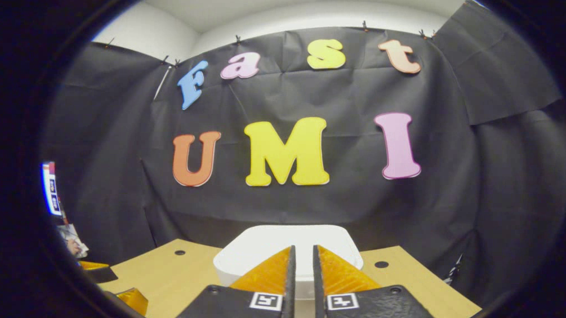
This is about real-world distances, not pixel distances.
Query: From the point at <346, 173>, how far is the point at <171, 217>?
Result: It comes to 98 centimetres.
Query: What's the depth to the point at <441, 132>?
Result: 53 centimetres.
Query: How far off is the point at <330, 112> from whoever took this picture?
Result: Approximately 72 centimetres.
